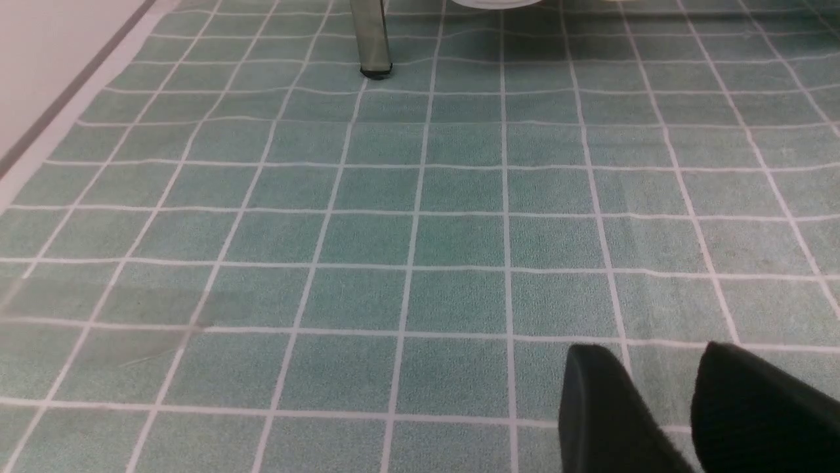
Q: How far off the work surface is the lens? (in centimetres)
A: 19.3
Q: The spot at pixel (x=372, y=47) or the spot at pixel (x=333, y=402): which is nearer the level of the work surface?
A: spot at pixel (x=333, y=402)
